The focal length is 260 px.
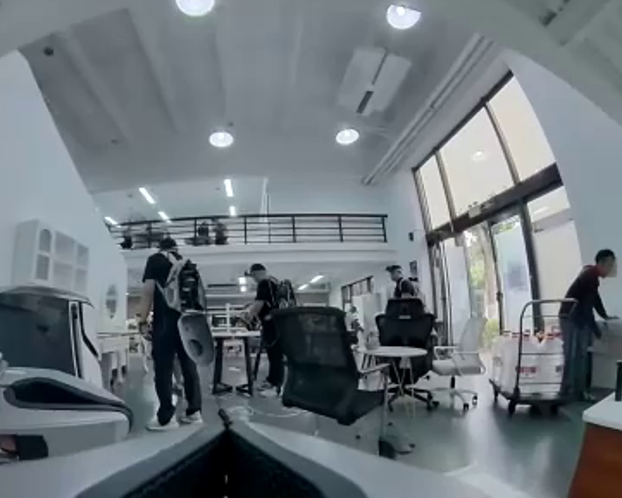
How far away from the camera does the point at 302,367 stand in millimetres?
1438

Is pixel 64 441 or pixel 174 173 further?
pixel 174 173

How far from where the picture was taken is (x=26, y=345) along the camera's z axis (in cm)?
59.1

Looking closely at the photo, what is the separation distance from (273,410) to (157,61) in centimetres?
620.0

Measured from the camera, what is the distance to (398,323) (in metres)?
2.334

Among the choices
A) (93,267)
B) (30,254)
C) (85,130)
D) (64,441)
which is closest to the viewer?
(64,441)

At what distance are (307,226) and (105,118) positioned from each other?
5684 millimetres

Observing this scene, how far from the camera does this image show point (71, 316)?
0.884 metres

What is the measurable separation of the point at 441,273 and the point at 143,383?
5.822 m

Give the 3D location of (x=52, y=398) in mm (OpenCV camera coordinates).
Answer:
(-180, 105, 105)

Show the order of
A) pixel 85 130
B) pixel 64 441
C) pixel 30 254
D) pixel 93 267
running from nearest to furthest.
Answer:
pixel 64 441 → pixel 30 254 → pixel 93 267 → pixel 85 130

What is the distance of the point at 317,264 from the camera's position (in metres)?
6.673

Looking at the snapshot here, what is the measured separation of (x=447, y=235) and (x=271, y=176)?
4.276 metres

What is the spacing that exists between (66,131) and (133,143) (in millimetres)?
1798

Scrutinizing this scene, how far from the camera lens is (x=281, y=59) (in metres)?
4.758

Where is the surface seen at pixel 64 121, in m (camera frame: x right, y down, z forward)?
(-5.498, -3.439, 4.258)

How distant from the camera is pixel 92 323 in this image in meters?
1.067

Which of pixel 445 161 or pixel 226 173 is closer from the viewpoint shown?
pixel 445 161

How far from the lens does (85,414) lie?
3.94 inches

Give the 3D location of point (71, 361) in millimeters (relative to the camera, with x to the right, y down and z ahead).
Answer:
(-1119, 513, 816)

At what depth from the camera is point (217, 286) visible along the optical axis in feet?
21.948

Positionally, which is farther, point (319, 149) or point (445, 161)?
point (319, 149)

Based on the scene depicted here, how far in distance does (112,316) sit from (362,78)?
247.42 inches
